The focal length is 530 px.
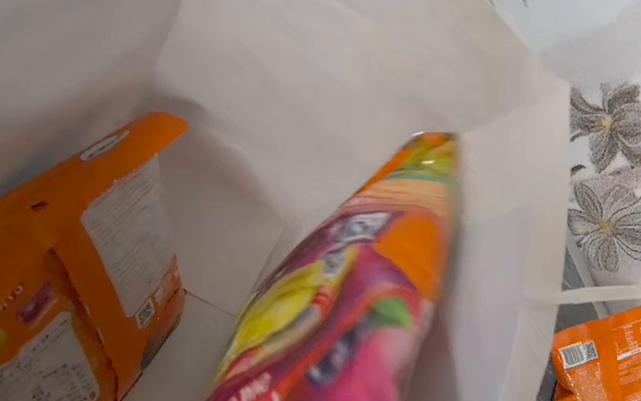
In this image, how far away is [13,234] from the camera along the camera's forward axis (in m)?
0.22

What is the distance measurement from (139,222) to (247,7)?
108mm

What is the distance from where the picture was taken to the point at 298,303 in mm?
143

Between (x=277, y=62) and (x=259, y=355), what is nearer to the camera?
(x=259, y=355)

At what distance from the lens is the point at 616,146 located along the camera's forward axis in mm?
436

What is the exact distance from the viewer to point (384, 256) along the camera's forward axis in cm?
14.1

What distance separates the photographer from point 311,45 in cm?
18.9

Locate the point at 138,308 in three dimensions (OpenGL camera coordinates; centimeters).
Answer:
(-7.9, -4.7, -27.3)

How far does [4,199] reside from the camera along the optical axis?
228 millimetres

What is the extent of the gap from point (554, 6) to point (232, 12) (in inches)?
13.96

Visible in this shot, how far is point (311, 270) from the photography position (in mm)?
148

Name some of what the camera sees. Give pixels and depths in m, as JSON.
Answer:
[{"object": "orange packet", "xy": [25, 316], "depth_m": 0.229}]

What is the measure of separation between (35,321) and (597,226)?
44.7cm

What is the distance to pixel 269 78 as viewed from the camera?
22.2cm

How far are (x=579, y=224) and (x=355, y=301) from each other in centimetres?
43.9

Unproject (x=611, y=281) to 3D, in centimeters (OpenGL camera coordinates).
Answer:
(29.3, -7.6, -48.5)
